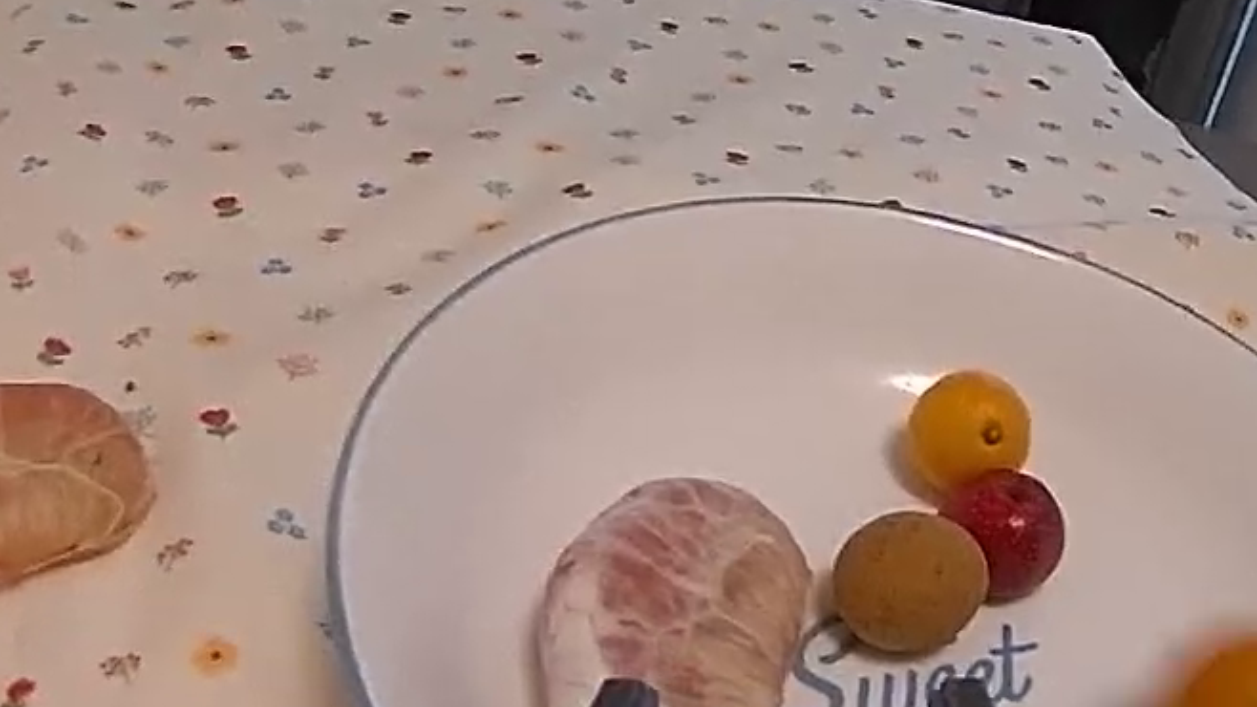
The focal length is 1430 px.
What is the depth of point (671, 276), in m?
0.284
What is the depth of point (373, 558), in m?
0.204
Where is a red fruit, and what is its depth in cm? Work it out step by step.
Position in the image: (1003, 511)
Edge pixels: (982, 474), (1041, 583)
Size in pixels = √((1041 − 982)² + (583 − 474)²) = 124 px
Physical size ≈ 2.3 cm
Depth = focal length × physical size / size in pixels = 1430 × 2.3 / 124 = 26.5 cm
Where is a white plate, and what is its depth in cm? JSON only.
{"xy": [759, 346], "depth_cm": 29.1}
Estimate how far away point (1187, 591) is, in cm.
27.8
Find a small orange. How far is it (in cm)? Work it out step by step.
Position in the image: (971, 423)
Edge pixels: (908, 445), (1026, 407)
Size in pixels = √((1026 − 908)² + (445 − 407)²) = 124 px
Physical size ≈ 2.5 cm
Depth = focal length × physical size / size in pixels = 1430 × 2.5 / 124 = 28.8 cm
